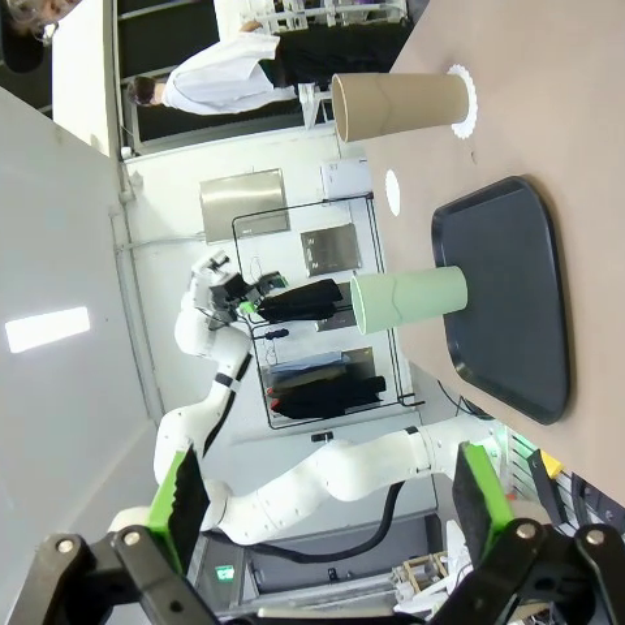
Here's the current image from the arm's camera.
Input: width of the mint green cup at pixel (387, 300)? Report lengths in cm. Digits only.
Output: 6.9
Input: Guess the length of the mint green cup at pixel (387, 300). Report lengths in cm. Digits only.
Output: 17.0
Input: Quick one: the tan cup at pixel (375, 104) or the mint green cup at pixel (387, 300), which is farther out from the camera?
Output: mint green cup
